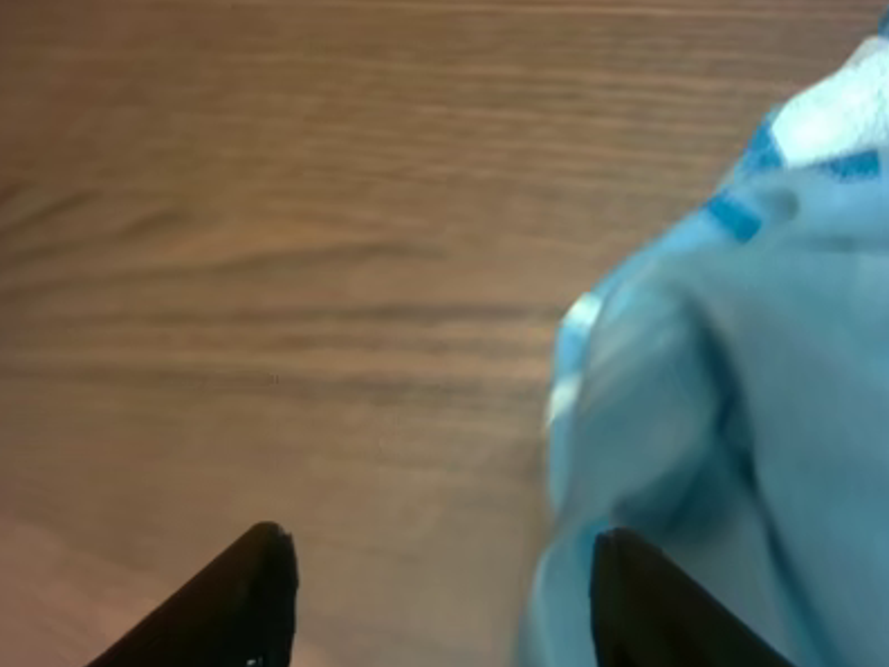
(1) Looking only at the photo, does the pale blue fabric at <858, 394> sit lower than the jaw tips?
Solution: no
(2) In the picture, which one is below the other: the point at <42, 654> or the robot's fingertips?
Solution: the point at <42, 654>
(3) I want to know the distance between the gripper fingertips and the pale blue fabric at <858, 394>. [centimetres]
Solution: 7.8 centimetres
